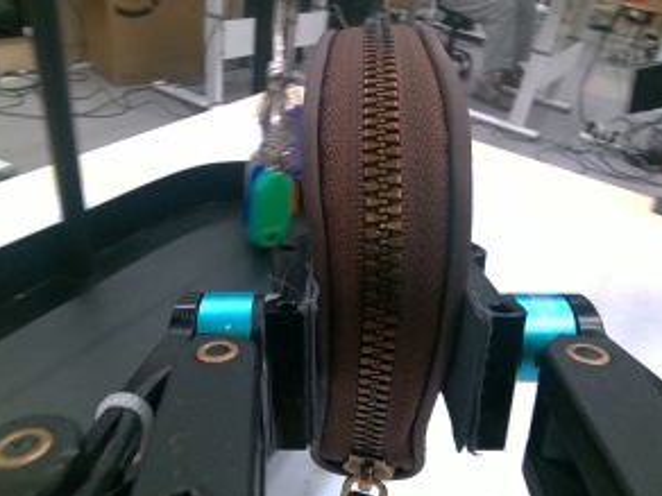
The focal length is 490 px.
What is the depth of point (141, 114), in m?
2.034
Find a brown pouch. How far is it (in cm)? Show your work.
Location: (386, 189)
Edges: (313, 255), (468, 255)
Apparent size = 468 − 313 = 155 px
Actual size ≈ 2.5 cm
Distance = focal length × actual size / apparent size = 490 × 2.5 / 155 = 7.9 cm
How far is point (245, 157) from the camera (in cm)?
41.2
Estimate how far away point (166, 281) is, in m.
0.269
